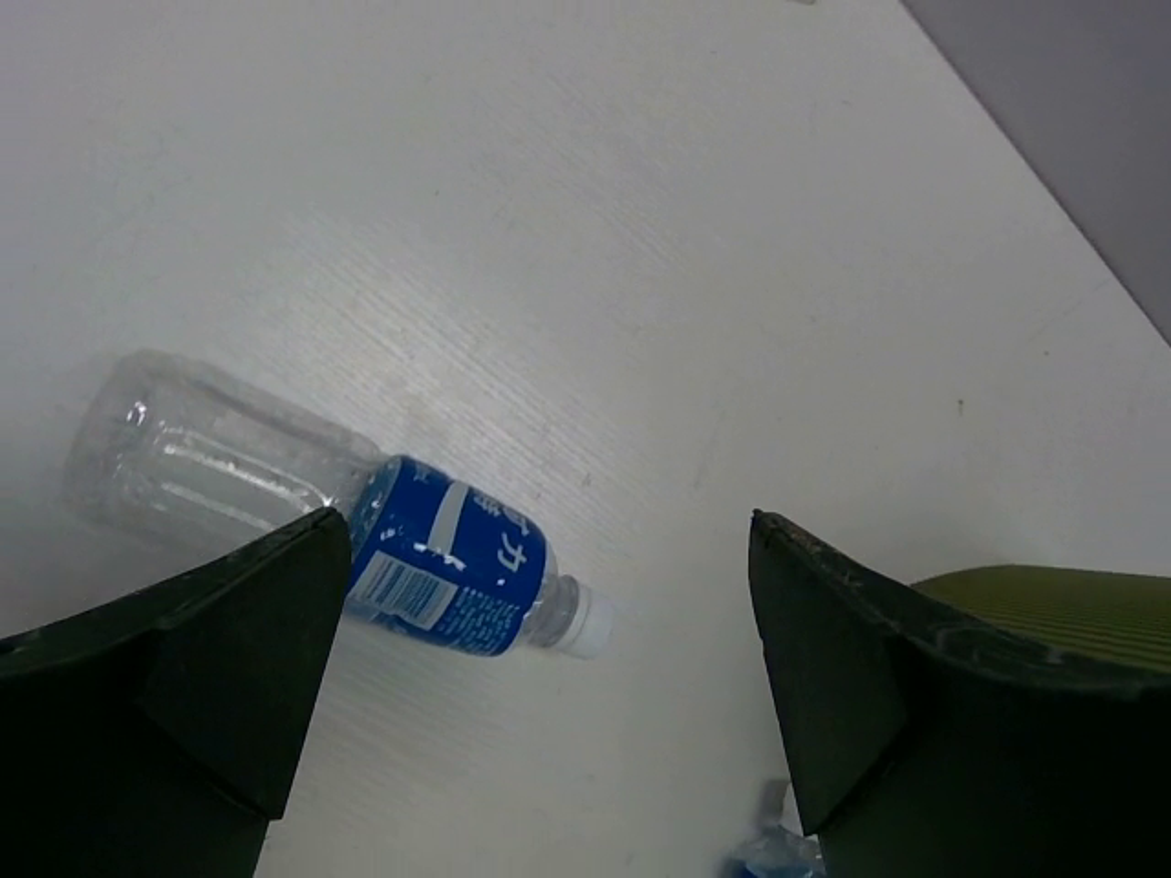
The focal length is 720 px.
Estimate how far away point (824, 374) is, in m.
0.405
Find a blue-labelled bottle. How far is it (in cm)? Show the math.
Pixel: (189, 456)
Edge pixels: (86, 418), (614, 614)
Apparent span = √((614 − 86)² + (614 − 418)²) = 563 px
True span ≈ 22.2 cm
Distance = focal length × true span ÷ apparent span = 720 × 22.2 ÷ 563 = 28.4 cm
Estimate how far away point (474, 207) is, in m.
0.328
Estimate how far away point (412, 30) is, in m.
0.317
